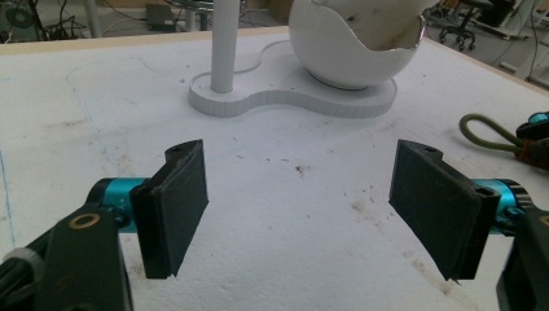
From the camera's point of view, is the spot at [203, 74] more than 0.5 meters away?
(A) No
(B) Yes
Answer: A
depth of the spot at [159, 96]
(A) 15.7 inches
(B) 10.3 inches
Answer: B
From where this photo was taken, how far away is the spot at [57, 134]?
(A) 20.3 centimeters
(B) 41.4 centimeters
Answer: A
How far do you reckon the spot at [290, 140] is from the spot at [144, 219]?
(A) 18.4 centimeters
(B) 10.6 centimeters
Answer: A
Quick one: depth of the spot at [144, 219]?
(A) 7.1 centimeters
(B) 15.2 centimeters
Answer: A
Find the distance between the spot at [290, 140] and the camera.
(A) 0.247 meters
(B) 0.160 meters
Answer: A
